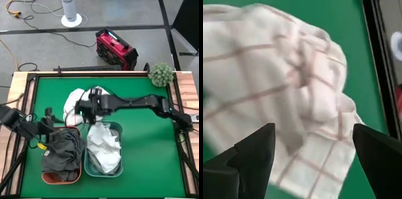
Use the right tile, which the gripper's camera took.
Determine if the end effector, advanced 20 cm along its pointing direction, would still be short of the checked white towel seen at (270, 105). Return a boolean.
false
To get my fingers lined up with the checked white towel seen at (270, 105), which way and how far do I move sideways? (in centimetres)
4.7 cm left
